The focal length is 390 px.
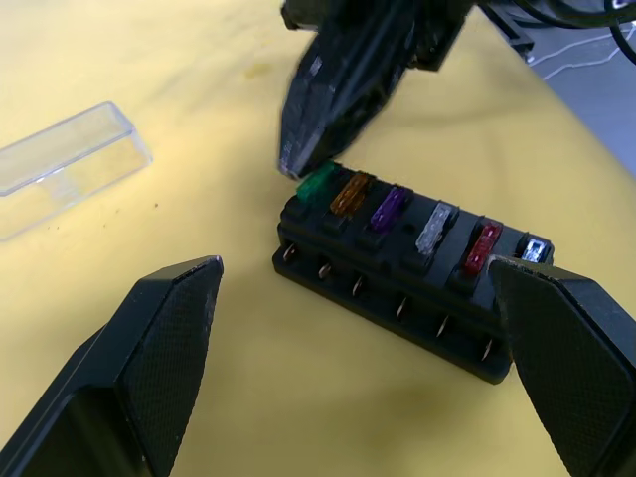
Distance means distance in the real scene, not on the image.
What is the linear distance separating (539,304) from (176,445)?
0.250 ft

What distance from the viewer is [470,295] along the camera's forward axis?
123 mm

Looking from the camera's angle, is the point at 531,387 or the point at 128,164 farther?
the point at 128,164

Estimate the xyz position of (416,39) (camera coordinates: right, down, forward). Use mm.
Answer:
(34, -67, 134)

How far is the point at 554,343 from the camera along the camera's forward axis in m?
0.074

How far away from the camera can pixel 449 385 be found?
0.418ft

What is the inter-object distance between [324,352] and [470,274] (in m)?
0.055

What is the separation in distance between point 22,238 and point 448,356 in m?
0.184

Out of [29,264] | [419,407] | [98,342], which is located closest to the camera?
[98,342]

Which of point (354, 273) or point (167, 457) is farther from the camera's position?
point (354, 273)

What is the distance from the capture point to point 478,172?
18.4cm

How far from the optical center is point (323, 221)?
139mm

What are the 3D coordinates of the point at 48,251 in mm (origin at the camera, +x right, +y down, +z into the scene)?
(-116, 7, 167)

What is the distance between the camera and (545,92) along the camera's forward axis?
22.1cm

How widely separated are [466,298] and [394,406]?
0.134 feet

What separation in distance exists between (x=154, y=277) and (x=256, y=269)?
3.12 inches

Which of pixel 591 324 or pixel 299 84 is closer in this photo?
pixel 591 324

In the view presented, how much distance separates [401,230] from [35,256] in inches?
6.04

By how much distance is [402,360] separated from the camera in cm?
13.4

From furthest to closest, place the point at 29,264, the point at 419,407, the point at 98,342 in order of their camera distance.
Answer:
1. the point at 29,264
2. the point at 419,407
3. the point at 98,342

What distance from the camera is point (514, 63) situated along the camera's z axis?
240 millimetres

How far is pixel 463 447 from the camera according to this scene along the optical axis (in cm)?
11.1

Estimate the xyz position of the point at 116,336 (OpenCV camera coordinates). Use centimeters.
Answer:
(-3.3, 1.7, 6.4)
